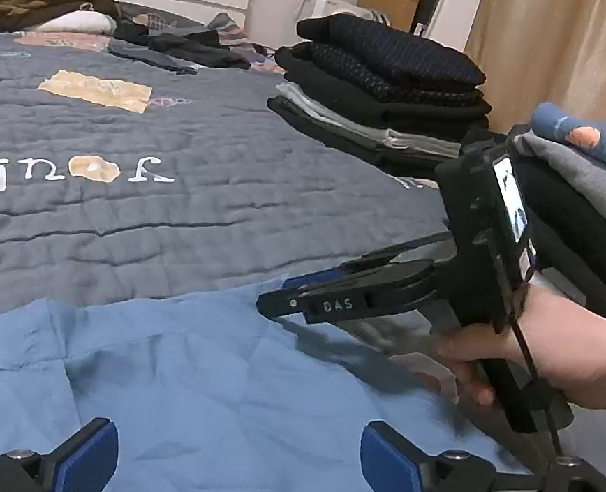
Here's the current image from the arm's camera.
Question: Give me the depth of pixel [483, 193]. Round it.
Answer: Estimated at 25 centimetres.

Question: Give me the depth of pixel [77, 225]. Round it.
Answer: Estimated at 41 centimetres.

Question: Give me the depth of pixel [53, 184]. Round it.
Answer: Estimated at 46 centimetres.

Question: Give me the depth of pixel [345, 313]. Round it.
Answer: Estimated at 30 centimetres.

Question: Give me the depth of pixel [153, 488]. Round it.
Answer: Estimated at 20 centimetres.

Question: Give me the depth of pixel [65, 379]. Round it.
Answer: Estimated at 22 centimetres.

